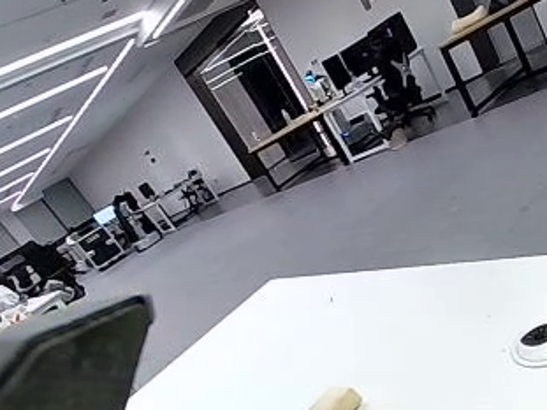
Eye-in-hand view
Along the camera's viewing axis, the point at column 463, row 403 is 15 in out.
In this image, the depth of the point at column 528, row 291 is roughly 18 in.
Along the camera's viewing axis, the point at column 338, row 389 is 19 in out.
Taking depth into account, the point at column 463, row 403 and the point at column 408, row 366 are 4 in apart.
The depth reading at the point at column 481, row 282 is 21 in.
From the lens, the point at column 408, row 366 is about 19 in away.
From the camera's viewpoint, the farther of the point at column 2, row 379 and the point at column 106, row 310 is the point at column 106, row 310.
